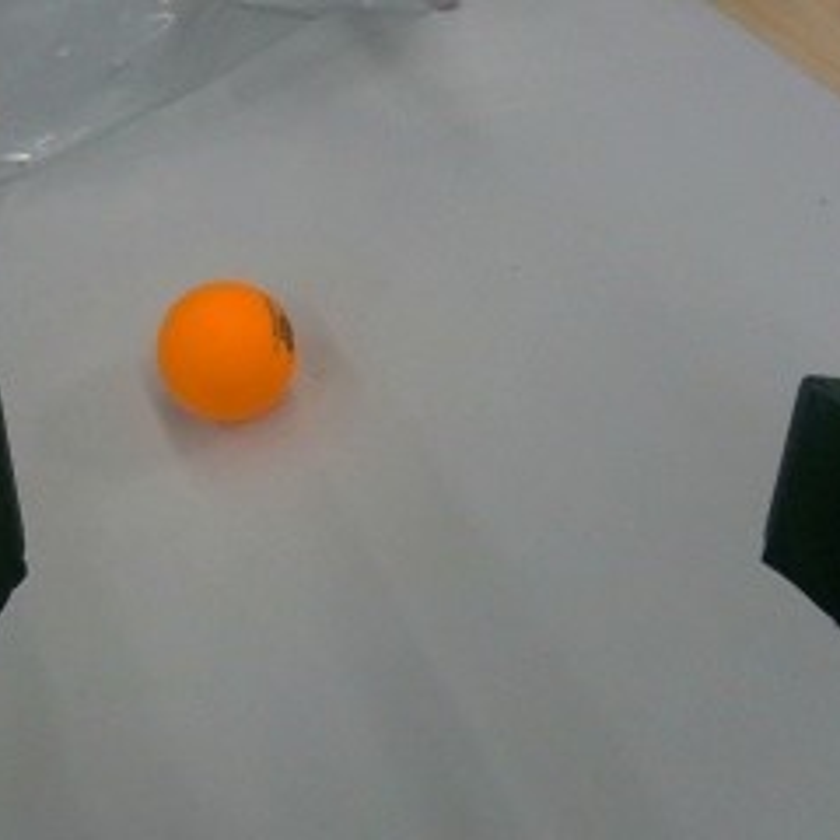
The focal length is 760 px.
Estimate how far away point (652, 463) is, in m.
0.225
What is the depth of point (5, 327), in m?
0.251
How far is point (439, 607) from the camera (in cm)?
20.4
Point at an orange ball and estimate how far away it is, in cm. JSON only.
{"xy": [229, 351], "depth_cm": 20.7}
